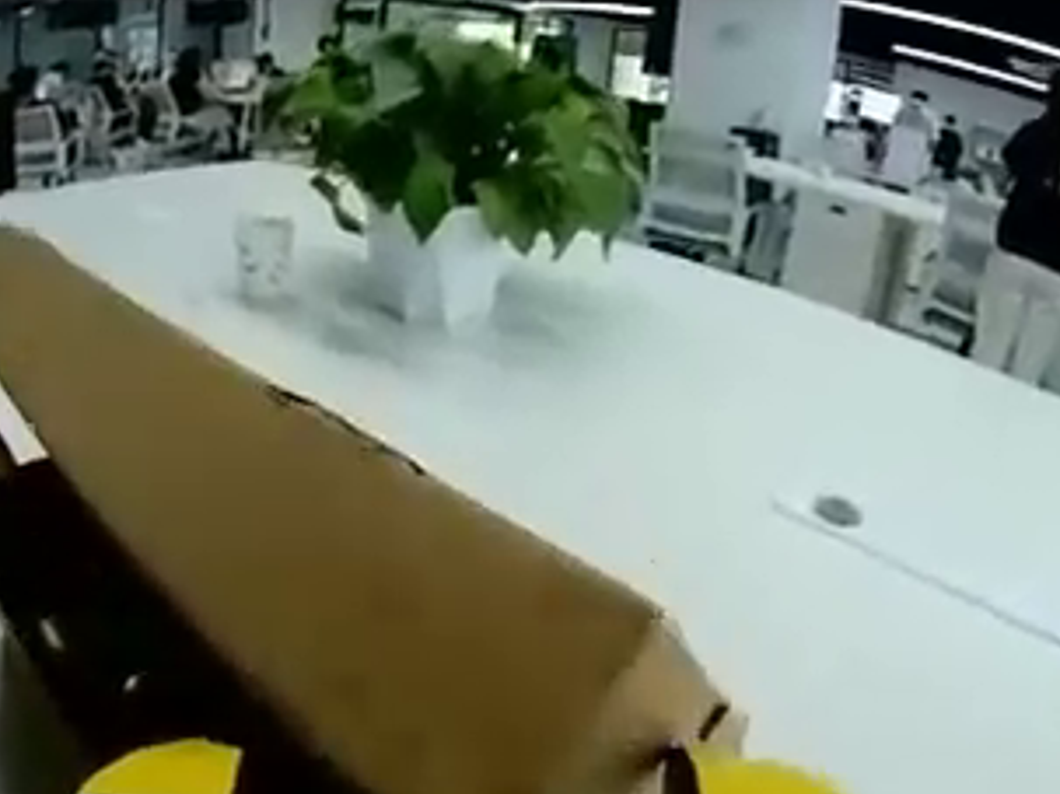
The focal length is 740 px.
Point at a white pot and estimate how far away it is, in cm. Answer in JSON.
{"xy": [439, 285], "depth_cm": 74.0}
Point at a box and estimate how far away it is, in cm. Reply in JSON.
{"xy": [470, 704], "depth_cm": 8.3}
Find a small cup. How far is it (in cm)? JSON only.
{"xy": [260, 236], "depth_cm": 77.5}
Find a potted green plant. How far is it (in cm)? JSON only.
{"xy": [477, 155], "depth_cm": 64.6}
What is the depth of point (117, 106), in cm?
477.4
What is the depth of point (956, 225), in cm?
245.0
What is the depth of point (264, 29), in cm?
576.5
